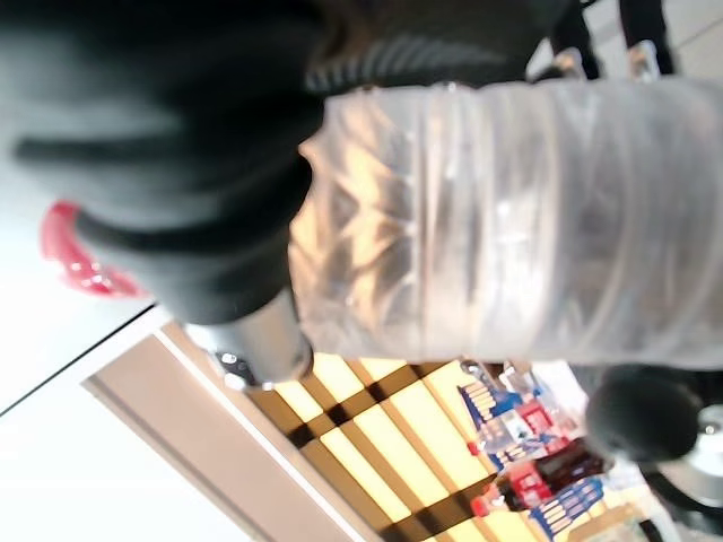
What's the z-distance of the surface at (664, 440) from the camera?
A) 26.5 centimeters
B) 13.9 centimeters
B
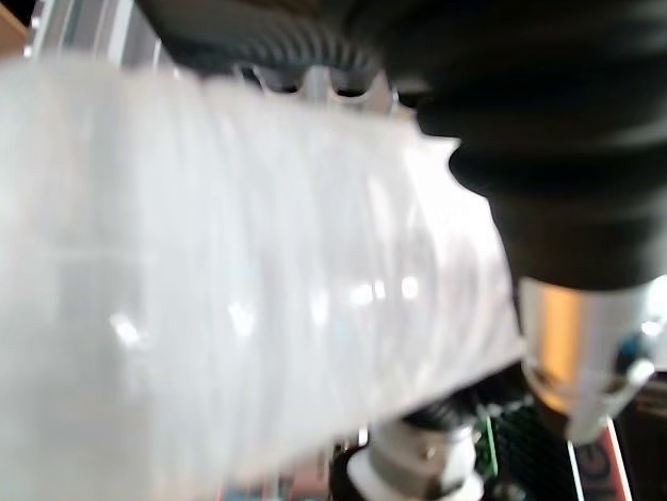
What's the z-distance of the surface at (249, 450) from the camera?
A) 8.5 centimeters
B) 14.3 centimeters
A
